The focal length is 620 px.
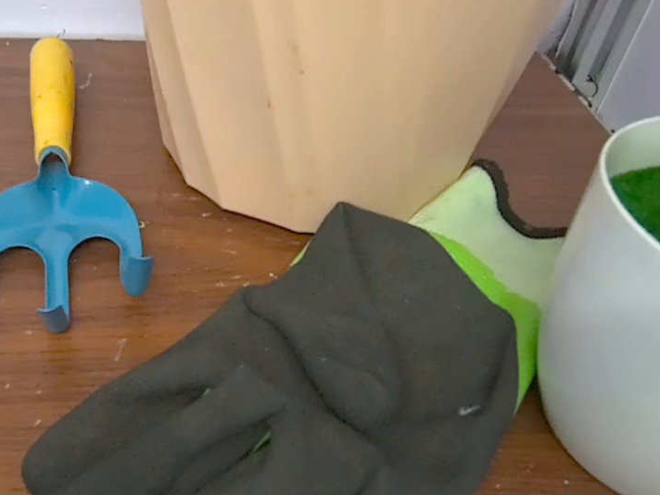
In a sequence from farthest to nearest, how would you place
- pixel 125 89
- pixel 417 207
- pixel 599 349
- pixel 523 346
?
pixel 125 89, pixel 417 207, pixel 523 346, pixel 599 349

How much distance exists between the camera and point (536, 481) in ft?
0.75

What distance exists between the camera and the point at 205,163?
277 millimetres

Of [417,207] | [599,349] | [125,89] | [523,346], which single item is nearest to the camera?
[599,349]

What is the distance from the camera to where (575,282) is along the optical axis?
219mm

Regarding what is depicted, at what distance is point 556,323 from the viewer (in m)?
0.23

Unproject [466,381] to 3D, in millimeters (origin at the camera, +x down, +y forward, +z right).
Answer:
(44, 236, 44)

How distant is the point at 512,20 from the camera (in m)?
0.26

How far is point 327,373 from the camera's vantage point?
8.52 inches

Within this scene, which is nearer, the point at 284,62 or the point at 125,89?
the point at 284,62

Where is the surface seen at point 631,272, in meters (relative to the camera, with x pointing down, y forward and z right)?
(0.007, 0.194, 0.075)

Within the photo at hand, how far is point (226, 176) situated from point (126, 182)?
73 mm

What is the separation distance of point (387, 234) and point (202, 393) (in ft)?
0.38

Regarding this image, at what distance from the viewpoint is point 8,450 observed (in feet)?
0.62

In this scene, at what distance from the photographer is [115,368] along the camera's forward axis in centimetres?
22.5

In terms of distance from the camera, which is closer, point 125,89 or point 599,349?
point 599,349

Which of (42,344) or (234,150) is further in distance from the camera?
(234,150)

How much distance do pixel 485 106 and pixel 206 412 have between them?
0.17 meters

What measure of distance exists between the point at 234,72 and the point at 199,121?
0.03 metres

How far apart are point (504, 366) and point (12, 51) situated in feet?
1.16

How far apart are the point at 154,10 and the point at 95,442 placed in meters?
0.15

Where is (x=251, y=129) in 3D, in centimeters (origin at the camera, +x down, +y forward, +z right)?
(-4.4, 25.6, -3.3)

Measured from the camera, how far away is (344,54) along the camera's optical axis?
9.27 inches
